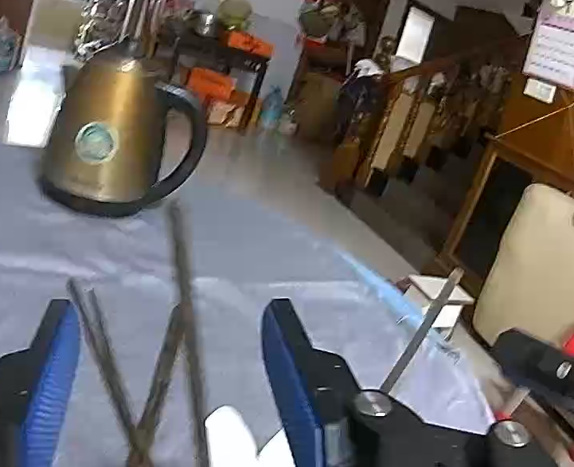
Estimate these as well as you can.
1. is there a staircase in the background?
yes, on the right side
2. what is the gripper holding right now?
it doesn't look like it's holding anything.
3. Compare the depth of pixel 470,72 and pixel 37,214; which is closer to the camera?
Pixel 37,214
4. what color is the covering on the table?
it's a greyish blue.
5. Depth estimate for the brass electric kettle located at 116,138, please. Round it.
Approx. 57 centimeters
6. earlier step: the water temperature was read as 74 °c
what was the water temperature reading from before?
74 °c
